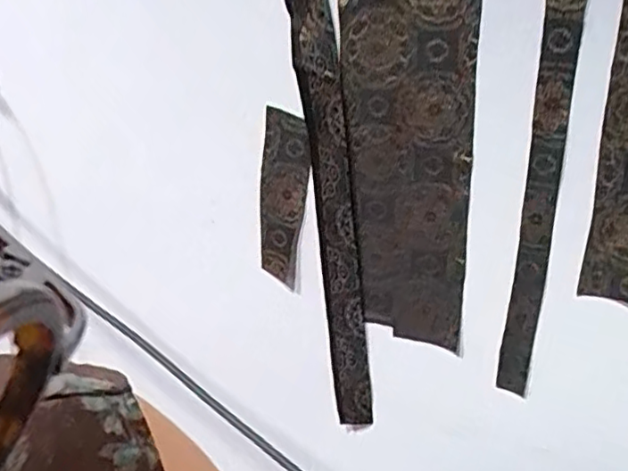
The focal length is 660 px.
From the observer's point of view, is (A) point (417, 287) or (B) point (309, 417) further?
(B) point (309, 417)

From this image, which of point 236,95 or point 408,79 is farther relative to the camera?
point 236,95

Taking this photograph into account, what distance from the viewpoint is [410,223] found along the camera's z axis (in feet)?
1.97

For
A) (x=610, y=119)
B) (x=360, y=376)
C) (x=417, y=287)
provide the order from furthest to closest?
(x=360, y=376)
(x=417, y=287)
(x=610, y=119)

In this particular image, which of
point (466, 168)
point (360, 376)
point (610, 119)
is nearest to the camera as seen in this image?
point (610, 119)

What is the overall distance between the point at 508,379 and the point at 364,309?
151 mm

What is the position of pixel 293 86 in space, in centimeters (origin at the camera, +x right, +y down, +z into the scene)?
(-1.8, -13.0, 57.8)

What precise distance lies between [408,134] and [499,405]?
279 millimetres

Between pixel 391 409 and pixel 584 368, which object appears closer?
pixel 584 368

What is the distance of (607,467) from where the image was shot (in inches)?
23.73

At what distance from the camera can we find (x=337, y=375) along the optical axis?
2.259 ft

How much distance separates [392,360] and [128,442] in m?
0.47

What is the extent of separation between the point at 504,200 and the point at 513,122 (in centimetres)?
7.0

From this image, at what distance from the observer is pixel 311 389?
2.344 feet

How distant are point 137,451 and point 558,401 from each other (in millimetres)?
486

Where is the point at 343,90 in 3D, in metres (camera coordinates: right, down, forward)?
(0.026, -0.127, 0.579)

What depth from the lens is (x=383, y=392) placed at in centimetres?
68.8

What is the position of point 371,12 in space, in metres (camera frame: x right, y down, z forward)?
(0.048, -0.185, 0.548)

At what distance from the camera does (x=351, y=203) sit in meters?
0.61

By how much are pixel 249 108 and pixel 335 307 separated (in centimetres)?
21.1

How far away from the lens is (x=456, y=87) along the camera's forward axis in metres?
0.54

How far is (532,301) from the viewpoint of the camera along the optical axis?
0.58 m

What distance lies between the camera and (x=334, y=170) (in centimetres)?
60.8
